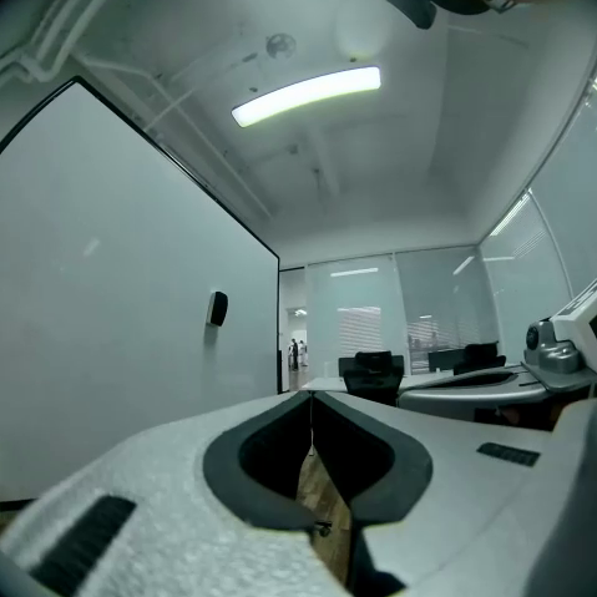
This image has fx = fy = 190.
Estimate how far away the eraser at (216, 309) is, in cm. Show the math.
Physical size ≈ 11.2 cm
Endpoints: (214, 327), (220, 292)
Apparent size = √((220 − 214)² + (327 − 292)²) = 36 px
Distance = focal length × physical size / apparent size = 190 × 11.2 / 36 = 59.1 cm
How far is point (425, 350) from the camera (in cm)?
205.2
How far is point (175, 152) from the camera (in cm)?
155.0
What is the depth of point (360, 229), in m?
2.64
